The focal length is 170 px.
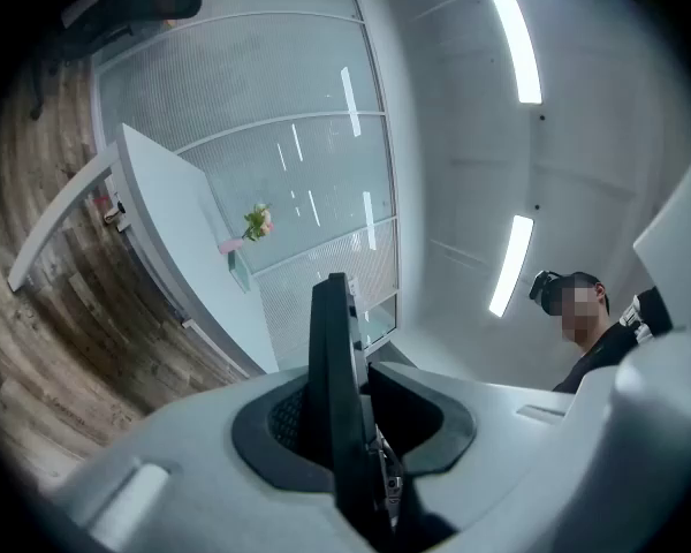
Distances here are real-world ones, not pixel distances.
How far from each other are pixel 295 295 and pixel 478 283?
260.5cm

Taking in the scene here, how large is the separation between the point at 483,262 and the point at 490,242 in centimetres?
30.2

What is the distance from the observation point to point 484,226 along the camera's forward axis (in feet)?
6.527

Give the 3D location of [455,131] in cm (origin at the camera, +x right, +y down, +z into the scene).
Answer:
(149.8, -203.9, 174.9)

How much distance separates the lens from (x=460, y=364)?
8.561ft

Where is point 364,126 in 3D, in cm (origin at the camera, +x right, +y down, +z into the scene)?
(16.4, -143.6, 135.4)

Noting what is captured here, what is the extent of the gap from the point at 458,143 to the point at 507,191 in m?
0.943

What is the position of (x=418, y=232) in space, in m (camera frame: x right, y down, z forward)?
(1.013, -0.625, 2.264)

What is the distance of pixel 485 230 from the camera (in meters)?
2.002

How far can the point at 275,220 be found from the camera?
4.488 ft

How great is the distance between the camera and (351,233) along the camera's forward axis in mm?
1777

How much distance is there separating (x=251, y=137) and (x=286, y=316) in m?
1.649

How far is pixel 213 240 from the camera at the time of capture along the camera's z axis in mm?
739

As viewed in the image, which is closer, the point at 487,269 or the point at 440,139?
the point at 440,139

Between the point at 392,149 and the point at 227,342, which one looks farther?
the point at 392,149

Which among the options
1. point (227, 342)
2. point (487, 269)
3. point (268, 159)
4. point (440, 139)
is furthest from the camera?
point (487, 269)

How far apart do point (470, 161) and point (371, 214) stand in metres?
1.671

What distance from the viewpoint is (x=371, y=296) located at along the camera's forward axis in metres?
2.326

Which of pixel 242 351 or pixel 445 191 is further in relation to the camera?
pixel 445 191

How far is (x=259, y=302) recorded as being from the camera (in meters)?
1.217

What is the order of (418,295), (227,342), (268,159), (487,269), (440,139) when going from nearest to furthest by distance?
1. (227,342)
2. (268,159)
3. (440,139)
4. (487,269)
5. (418,295)

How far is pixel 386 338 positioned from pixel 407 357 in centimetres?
50.2

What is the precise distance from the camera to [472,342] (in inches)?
104.57
